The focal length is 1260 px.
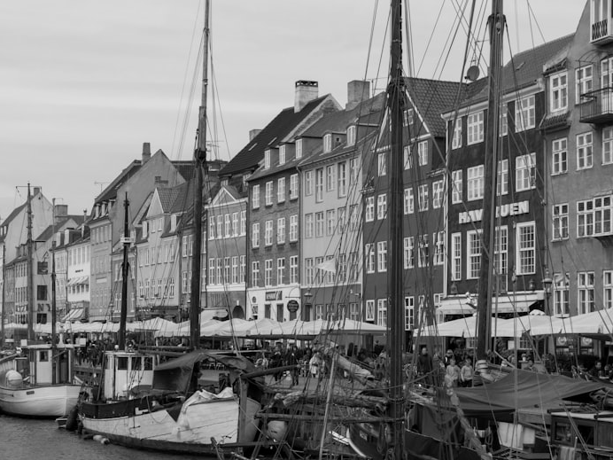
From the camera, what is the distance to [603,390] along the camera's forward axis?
1168 inches

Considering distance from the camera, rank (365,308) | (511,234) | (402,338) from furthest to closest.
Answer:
1. (365,308)
2. (511,234)
3. (402,338)

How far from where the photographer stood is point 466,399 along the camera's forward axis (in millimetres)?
29885

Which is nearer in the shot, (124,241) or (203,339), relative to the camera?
(124,241)

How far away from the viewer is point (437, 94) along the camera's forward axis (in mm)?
74910

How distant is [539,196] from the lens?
52659mm

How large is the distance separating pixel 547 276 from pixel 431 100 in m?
16.3

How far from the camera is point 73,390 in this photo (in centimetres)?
6433

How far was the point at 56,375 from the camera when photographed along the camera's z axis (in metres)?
70.1

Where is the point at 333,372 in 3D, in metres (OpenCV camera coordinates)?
(0.57, 3.00, 26.43)

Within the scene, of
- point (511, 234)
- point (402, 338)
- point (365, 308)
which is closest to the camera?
point (402, 338)

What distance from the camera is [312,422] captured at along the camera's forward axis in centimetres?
3063

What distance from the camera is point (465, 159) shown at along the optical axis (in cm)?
6510

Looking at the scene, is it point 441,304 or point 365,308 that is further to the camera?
point 365,308

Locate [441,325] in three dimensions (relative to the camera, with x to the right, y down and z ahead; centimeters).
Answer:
(513, 364, 4781)

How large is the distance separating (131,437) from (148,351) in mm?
5975

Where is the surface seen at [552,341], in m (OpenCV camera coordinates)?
(9.89, 4.50, 50.72)

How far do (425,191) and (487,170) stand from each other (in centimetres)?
3209

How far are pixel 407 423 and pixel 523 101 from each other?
34.4 metres

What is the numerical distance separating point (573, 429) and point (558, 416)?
3.24ft

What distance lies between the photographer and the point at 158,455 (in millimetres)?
46751

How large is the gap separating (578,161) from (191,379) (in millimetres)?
19904
